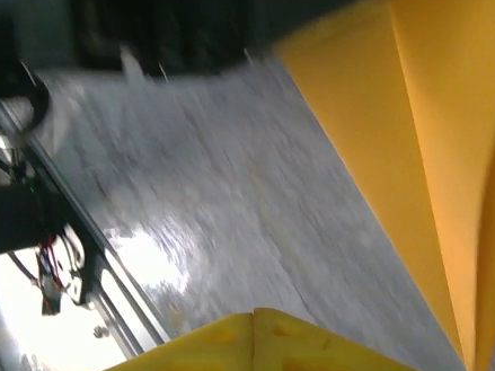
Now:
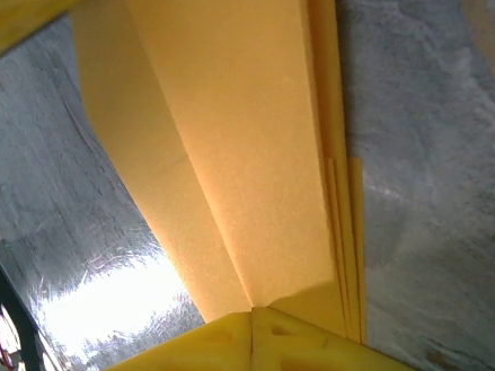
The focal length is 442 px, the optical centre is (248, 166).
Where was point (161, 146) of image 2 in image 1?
[363, 45]
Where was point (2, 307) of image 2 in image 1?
[67, 226]
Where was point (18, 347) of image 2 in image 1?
[78, 264]
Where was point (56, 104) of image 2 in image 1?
hidden
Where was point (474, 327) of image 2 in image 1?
out of view
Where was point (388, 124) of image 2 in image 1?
out of view
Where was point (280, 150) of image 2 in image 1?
[493, 34]
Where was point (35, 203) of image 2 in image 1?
[157, 118]
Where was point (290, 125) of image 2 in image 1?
out of view
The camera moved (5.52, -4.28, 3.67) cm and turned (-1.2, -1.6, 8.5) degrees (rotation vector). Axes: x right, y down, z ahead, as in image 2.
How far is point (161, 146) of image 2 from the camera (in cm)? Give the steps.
In image 1: (363, 45)
Lens distortion: small
Corrected for the turn = (363, 45) rotated by (1.2, 1.6, -8.5) degrees = (357, 17)
Shift in x = 357 - 161 = 196 px
Pixels from centre = 357 - 248 = 109 px
Depth = (focal length * move right - pixels from centre * move ahead) / shift = (442 * 5.52 - 109 * 3.67) / 196 = (2439.84 - 400.03) / 196 = 2039.81 / 196 = 10.4 cm
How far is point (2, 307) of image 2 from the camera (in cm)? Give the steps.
In image 1: (67, 226)
Lens distortion: small
Corrected for the turn = (67, 226) rotated by (1.2, 1.6, -8.5) degrees = (92, 241)
Shift in x = 92 - 2 = 90 px
Pixels from centre = 92 - 248 = -156 px
Depth = (focal length * move right - pixels from centre * move ahead) / shift = (442 * 5.52 - (-156) * 3.67) / 90 = (2439.84 - (-572.52)) / 90 = 3012.36 / 90 = 33.5 cm
